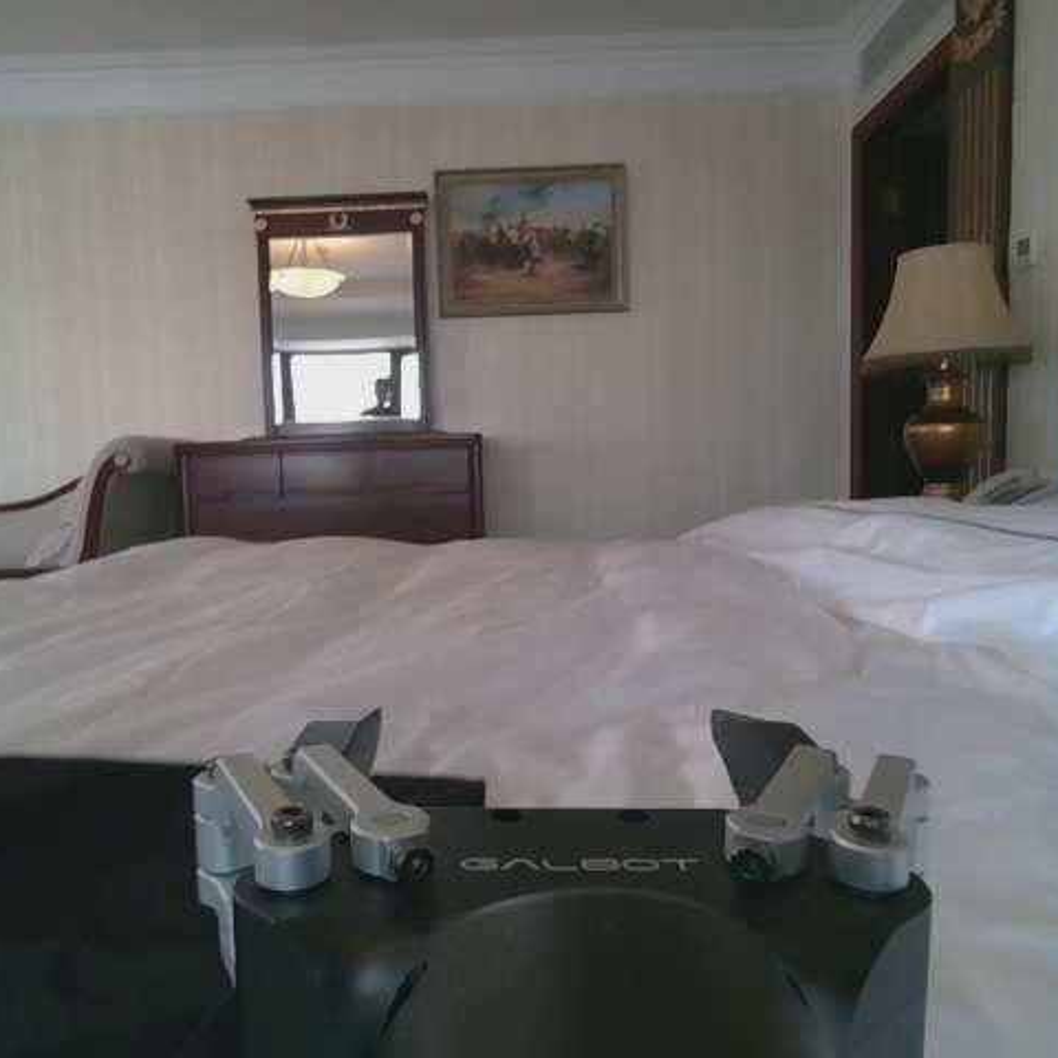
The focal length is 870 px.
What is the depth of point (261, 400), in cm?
372.2
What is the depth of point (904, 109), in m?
3.167
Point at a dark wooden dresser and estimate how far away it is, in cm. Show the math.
Position in the image: (397, 486)
Opposite edges: (181, 488), (481, 488)
Size in pixels = 481 - 181 = 300 px
Physical size ≈ 113.8 cm
Depth = focal length × physical size / size in pixels = 870 × 113.8 / 300 = 330.0 cm
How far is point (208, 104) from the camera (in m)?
3.615
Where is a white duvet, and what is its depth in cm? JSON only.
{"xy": [1043, 671], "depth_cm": 61.4}
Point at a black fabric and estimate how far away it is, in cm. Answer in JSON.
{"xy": [5, 909], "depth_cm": 35.0}
